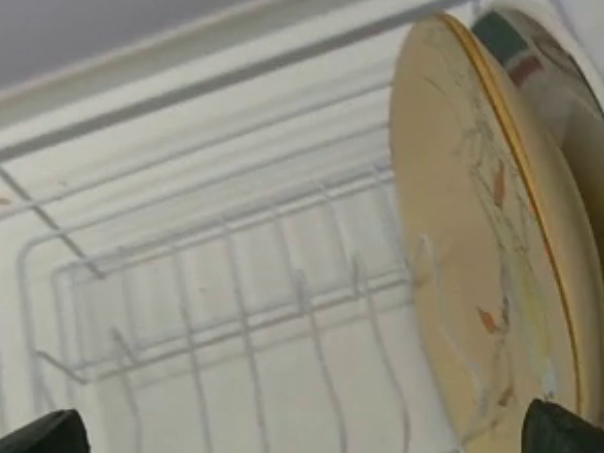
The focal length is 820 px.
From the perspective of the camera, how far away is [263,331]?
0.453 meters

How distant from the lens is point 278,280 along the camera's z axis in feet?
1.524

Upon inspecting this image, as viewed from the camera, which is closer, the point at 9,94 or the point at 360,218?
the point at 360,218

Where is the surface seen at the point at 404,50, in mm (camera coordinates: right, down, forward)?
(42, -70, 339)

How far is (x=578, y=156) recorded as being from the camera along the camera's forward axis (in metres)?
0.255

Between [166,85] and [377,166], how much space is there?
0.155m

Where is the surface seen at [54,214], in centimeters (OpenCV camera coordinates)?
(-15.4, -0.7, 51.8)

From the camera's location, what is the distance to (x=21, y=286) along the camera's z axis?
0.499 meters

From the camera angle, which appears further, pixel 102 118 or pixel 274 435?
pixel 102 118

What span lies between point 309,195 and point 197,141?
0.084 meters

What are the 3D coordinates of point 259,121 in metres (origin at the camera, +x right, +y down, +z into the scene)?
(-0.026, -0.064, 0.517)

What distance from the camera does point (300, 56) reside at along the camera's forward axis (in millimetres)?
532

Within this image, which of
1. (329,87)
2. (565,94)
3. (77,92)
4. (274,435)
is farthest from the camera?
(77,92)

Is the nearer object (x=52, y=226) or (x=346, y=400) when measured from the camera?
(x=346, y=400)

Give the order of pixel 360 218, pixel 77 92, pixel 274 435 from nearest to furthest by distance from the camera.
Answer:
1. pixel 274 435
2. pixel 360 218
3. pixel 77 92

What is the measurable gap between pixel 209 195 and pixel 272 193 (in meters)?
0.039

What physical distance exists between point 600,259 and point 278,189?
0.879 ft

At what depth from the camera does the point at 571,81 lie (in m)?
0.254

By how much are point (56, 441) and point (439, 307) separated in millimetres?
276

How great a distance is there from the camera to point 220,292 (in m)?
0.469

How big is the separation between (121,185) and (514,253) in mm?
285

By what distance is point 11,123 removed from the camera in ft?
1.848

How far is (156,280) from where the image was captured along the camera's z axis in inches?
18.95
